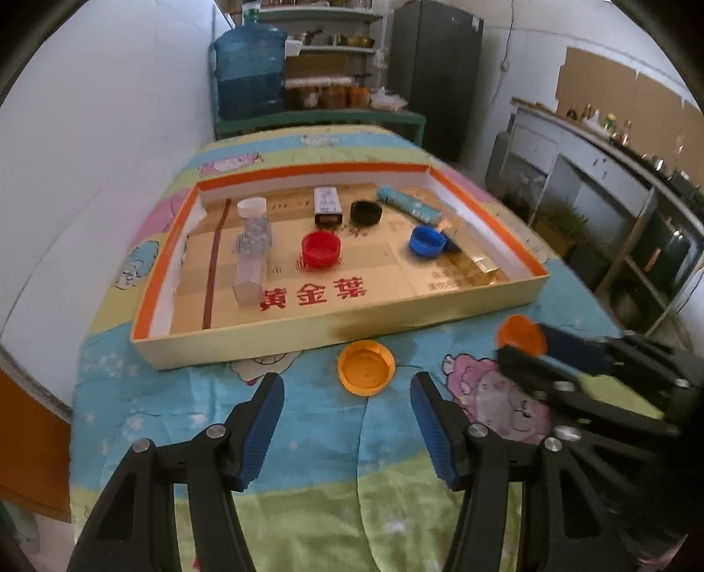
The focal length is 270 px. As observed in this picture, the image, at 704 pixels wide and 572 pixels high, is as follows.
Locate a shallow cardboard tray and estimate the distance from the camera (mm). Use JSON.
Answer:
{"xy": [343, 326], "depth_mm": 149}

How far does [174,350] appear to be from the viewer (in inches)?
4.96

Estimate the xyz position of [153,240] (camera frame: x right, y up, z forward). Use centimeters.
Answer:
(-21.5, 7.4, 23.4)

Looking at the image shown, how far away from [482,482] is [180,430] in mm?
144

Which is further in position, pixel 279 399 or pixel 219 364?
pixel 219 364

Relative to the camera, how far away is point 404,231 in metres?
0.24

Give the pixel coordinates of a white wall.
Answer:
[110, 132]

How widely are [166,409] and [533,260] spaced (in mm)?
291

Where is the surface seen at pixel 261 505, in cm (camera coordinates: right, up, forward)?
(-4.2, -9.4, 9.8)

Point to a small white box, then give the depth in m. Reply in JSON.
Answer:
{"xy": [328, 203], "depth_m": 0.243}

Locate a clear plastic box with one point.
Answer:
(251, 260)

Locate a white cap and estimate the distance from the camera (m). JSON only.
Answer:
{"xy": [252, 206], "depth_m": 0.245}

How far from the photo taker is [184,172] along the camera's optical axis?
0.39 m

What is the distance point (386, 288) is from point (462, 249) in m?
0.08

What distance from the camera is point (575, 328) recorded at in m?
0.18

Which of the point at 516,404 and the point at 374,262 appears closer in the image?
the point at 516,404

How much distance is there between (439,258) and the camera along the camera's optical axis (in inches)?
8.82

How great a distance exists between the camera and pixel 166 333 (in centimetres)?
15.4

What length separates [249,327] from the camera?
0.13m

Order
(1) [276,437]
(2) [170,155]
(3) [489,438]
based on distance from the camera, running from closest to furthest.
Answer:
(3) [489,438], (1) [276,437], (2) [170,155]

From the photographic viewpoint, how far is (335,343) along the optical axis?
161mm

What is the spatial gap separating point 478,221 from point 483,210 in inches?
0.57

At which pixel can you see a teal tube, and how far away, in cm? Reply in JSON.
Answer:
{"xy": [409, 205], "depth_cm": 26.2}
